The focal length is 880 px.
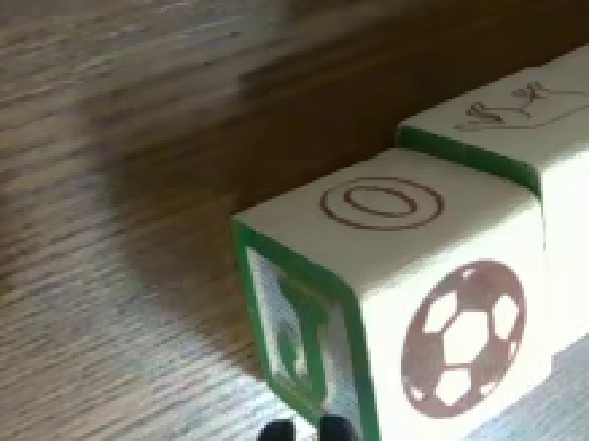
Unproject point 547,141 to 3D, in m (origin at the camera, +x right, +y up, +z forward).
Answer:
(0.035, 0.011, 0.119)

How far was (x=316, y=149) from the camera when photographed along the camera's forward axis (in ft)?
0.421

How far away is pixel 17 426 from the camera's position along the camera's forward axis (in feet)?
0.376

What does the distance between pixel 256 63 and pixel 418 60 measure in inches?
1.15

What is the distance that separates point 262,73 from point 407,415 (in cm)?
4.9

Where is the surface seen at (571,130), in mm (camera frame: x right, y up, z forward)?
(39, 13, 120)

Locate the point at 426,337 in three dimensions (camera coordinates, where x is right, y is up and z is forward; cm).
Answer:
(1.6, -1.4, 10.8)

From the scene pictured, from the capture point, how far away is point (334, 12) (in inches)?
4.86

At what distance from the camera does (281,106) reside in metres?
0.123

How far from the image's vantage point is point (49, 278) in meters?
0.111

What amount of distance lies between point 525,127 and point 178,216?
5.0cm

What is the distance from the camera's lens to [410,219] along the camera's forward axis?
11.2 centimetres

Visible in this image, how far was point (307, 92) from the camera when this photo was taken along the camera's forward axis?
125mm

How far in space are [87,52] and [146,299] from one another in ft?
0.114

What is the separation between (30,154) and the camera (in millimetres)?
105

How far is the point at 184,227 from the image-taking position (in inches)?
4.72

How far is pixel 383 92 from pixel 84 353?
0.057 m

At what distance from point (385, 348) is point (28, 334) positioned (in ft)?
0.148
